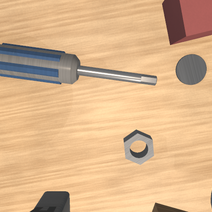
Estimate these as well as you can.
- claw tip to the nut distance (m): 0.059
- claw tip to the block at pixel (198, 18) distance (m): 0.093
